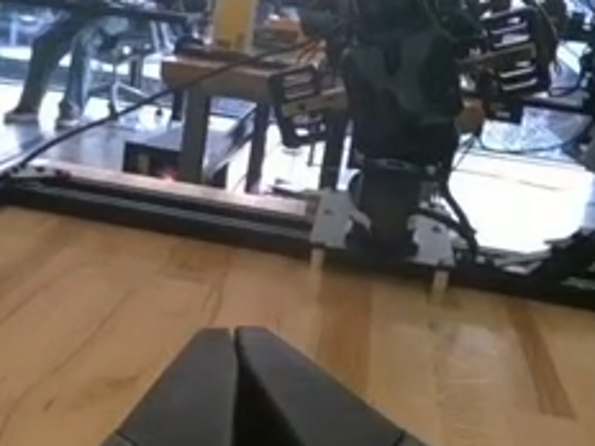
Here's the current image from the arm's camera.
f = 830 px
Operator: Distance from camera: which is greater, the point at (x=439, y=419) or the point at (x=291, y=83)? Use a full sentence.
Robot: Of the point at (x=439, y=419) and the point at (x=291, y=83), the camera is farther from the point at (x=291, y=83).
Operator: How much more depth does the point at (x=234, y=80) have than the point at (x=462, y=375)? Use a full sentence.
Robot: Behind the point at (x=462, y=375), at a greater camera distance, sits the point at (x=234, y=80), by 145.1cm.
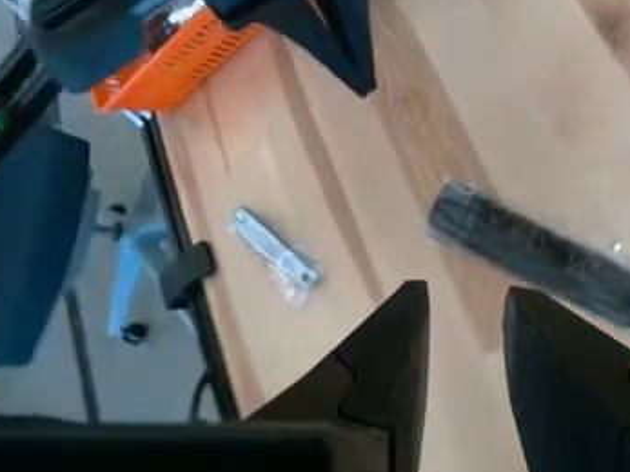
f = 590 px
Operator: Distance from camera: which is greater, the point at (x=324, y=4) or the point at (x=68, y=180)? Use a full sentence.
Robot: Of the point at (x=324, y=4) and the point at (x=68, y=180), the camera is farther from the point at (x=68, y=180).
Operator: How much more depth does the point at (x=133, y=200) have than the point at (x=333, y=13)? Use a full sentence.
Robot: Behind the point at (x=333, y=13), at a greater camera distance, sits the point at (x=133, y=200), by 160.3cm.
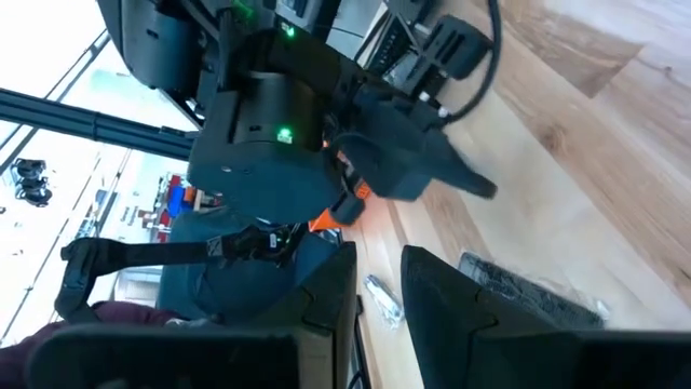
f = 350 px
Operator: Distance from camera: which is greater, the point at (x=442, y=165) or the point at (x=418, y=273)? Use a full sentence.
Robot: Of the point at (x=442, y=165) and the point at (x=418, y=273), the camera is farther from the point at (x=442, y=165).
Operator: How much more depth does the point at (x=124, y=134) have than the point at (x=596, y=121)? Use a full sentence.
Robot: Behind the point at (x=596, y=121), at a greater camera distance, sits the point at (x=124, y=134), by 28.8cm.
